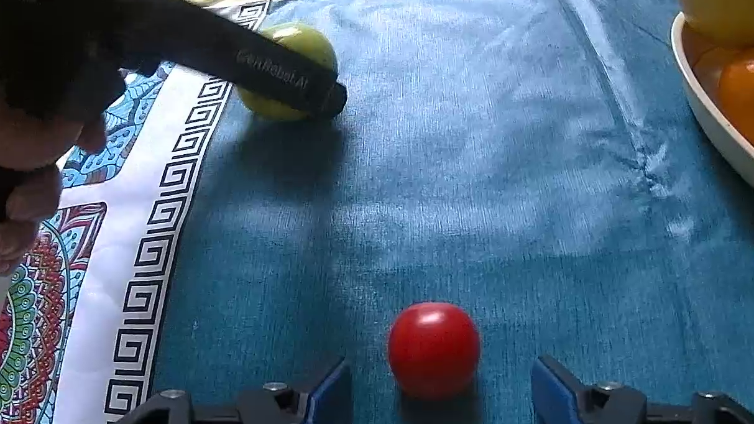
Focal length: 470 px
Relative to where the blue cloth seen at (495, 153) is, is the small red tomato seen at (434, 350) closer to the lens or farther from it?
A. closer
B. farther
A.
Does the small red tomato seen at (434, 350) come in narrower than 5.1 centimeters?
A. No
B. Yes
B.
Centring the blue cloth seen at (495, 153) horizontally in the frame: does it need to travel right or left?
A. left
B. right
A.
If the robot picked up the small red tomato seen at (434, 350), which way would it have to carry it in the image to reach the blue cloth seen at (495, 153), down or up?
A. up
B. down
A.
